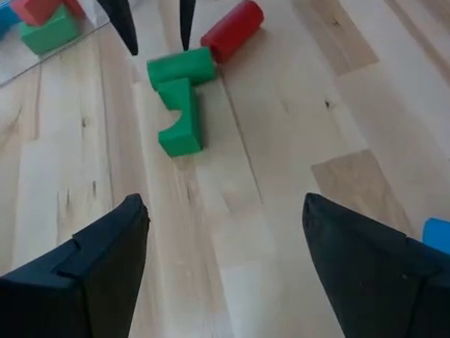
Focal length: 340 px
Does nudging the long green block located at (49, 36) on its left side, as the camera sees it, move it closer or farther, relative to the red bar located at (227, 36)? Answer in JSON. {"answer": "closer"}
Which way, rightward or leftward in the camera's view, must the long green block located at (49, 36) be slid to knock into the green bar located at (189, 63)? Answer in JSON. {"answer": "rightward"}
